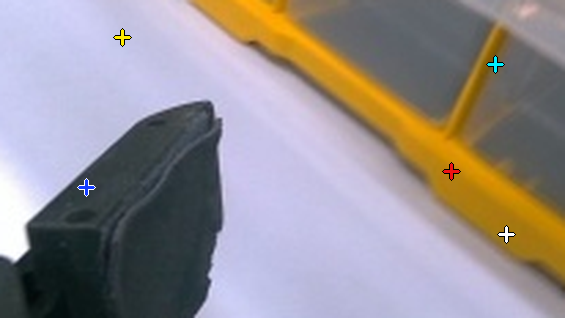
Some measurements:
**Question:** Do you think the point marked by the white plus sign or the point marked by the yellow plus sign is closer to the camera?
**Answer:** The point marked by the white plus sign

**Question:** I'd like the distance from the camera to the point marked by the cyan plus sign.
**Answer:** 24.3 cm

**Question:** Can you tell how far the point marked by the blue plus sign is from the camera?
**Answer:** 7.6 cm

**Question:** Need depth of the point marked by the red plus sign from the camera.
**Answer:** 26.9 cm

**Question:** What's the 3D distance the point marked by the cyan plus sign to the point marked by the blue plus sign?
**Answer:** 20.6 cm

